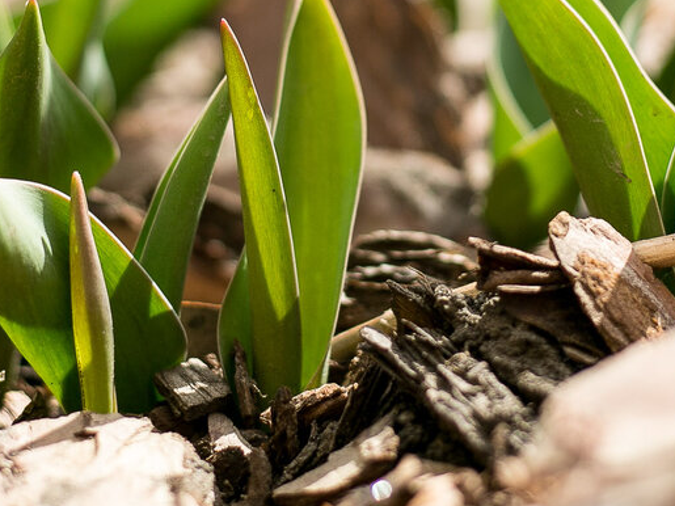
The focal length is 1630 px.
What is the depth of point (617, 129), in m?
0.291
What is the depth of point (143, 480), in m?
0.268
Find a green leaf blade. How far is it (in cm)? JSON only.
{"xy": [317, 157], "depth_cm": 28.8}
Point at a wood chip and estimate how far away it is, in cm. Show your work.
Location: (612, 282)
Edge pixels: (556, 216), (658, 334)
Size in pixels = √((658 − 556)² + (334 − 216)²) = 156 px
Real size ≈ 2.7 cm
Distance = focal length × real size ÷ size in pixels = 1630 × 2.7 ÷ 156 = 28.2 cm
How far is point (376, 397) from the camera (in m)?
0.287
